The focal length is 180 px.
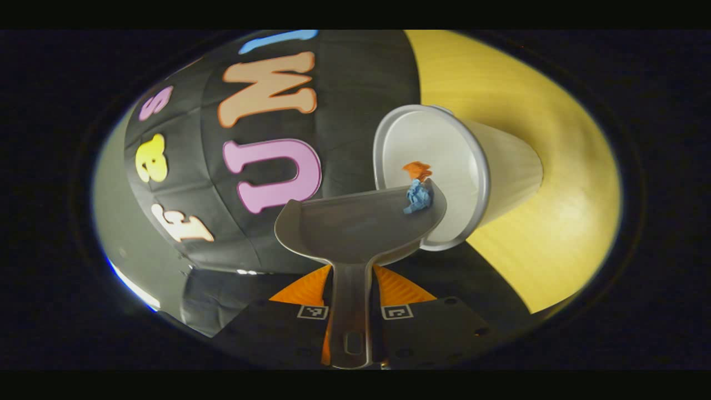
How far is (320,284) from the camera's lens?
0.321ft

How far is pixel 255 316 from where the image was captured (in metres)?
0.052

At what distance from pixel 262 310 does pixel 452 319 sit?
0.281 feet

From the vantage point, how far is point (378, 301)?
8.0 centimetres

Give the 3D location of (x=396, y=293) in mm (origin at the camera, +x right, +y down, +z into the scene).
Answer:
(24, 61, 89)

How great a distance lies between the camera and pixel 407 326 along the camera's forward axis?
0.170ft

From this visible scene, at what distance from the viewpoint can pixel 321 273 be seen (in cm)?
11.3

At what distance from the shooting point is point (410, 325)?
52 mm

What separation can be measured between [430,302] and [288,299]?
77 mm

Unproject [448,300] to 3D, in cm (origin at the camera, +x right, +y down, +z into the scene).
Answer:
(4.7, 5.6, 6.6)

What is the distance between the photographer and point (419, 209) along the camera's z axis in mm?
182

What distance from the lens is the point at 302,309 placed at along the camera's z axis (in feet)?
0.215

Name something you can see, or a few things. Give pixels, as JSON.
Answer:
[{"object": "garbage bin", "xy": [444, 172]}, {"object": "dustpan", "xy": [356, 231]}]
